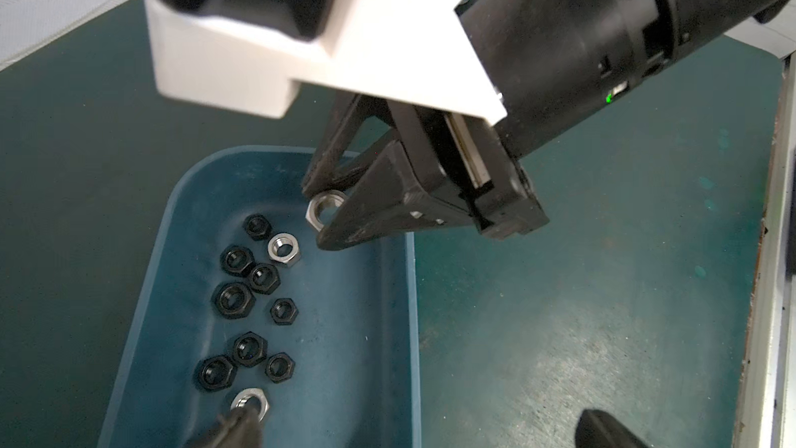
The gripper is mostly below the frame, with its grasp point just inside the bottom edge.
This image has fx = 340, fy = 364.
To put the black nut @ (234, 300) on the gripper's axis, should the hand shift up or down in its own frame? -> down
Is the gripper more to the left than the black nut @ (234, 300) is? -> No.
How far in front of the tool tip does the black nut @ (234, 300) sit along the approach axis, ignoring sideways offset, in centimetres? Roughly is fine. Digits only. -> 15
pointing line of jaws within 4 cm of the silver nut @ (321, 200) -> No.
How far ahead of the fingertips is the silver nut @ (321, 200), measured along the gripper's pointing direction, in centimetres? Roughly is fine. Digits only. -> 10
